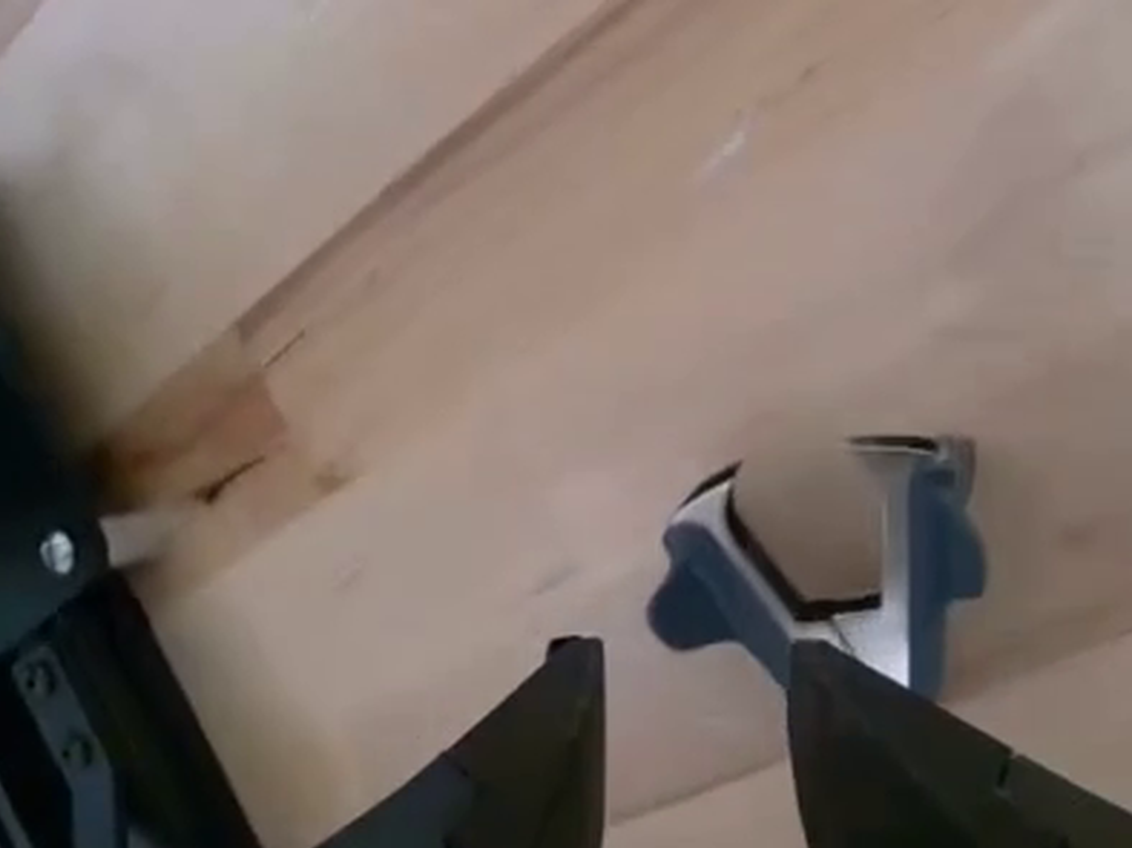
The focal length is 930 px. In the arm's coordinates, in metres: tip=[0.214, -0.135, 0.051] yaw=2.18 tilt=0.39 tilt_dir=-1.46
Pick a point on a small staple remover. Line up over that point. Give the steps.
Small staple remover: at (926, 564)
Going straight down, the gripper lands at: (790, 580)
Error right in the image ≈ 0.023 m
Error up in the image ≈ 0.006 m
Image right, in the arm's axes = (cos(yaw), sin(yaw)) = (cos(2.18), sin(2.18)) = (-0.572, 0.820)
Image up, in the arm's axes = (-sin(yaw), cos(yaw)) = (-0.820, -0.572)
Move = error right × image right + error up × image up = 0.023 × (-0.572, 0.820) + 0.006 × (-0.820, -0.572) = (-0.018, 0.015) m
Goal = tip + move = (0.214, -0.135) + (-0.018, 0.015) = (0.196, -0.120) m
Distance to move = √((-0.018)² + 0.015²) = 0.023 m
Lined up before moving (within 0.02 m)? 0.023 ≥ 0.02, so no
